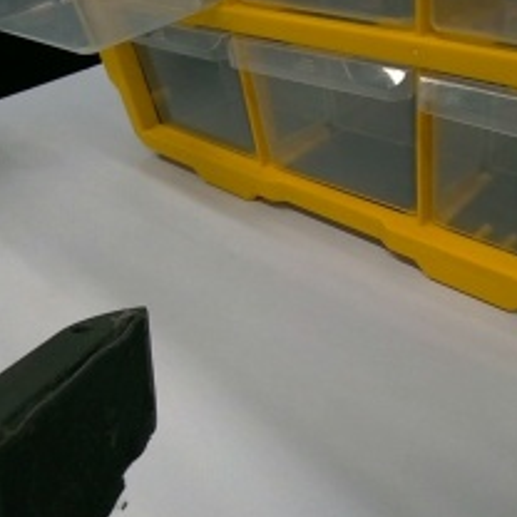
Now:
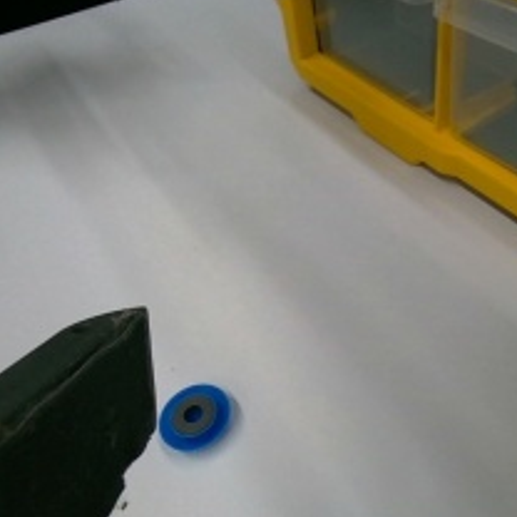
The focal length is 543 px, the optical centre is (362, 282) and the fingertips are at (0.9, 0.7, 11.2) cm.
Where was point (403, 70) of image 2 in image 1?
[238, 128]
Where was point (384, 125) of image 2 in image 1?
[219, 171]
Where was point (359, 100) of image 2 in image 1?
[197, 155]
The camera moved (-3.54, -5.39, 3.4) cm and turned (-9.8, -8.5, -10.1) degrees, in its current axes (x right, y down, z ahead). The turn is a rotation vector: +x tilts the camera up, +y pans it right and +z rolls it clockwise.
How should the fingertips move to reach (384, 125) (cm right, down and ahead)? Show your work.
Same point in image 1: (219, 171)
Lens distortion: small
Corrected for the turn = (219, 171) rotated by (9.8, 8.5, 10.1) degrees = (327, 57)
Parallax in y = 57 - 125 = -68 px
Pixels from centre = 57 - 282 = -225 px
Depth = (focal length * move down - pixels from centre * move ahead) / parallax = (543 * (-5.39) - (-225) * 3.4) / (-68) = (-2926.77 - (-765)) / (-68) = -2161.77 / (-68) = 31.8 cm
Right of the camera = (x - centre x) * depth / focal length = (384 - 362) * 31.8 / 543 = 1.3 cm
Down from the camera = (y - centre y) * depth / focal length = (125 - 282) * 31.8 / 543 = -9.2 cm
From the fingertips = (right, down, depth) - fingertips = (1.3, -9.2, 31.8) - (0.9, 0.7, 11.2) = (0.4, -9.9, 20.6) cm
Would the fingertips close on that exact spot? no
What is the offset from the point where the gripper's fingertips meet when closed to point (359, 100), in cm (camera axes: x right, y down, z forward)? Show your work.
Same point in image 1: (197, 155)
Lens distortion: small
Corrected for the turn = (197, 155) rotated by (9.8, 8.5, 10.1) degrees = (308, 37)
Parallax in y = 37 - 100 = -63 px
Pixels from centre = 37 - 282 = -245 px
Depth = (focal length * move down - pixels from centre * move ahead) / parallax = (543 * (-5.39) - (-245) * 3.4) / (-63) = (-2926.77 - (-833)) / (-63) = -2093.77 / (-63) = 33.2 cm
Right of the camera = (x - centre x) * depth / focal length = (359 - 362) * 33.2 / 543 = -0.2 cm
Down from the camera = (y - centre y) * depth / focal length = (100 - 282) * 33.2 / 543 = -11.1 cm
From the fingertips = (right, down, depth) - fingertips = (-0.2, -11.1, 33.2) - (0.9, 0.7, 11.2) = (-1.1, -11.8, 22.0) cm
Would the fingertips close on that exact spot? no
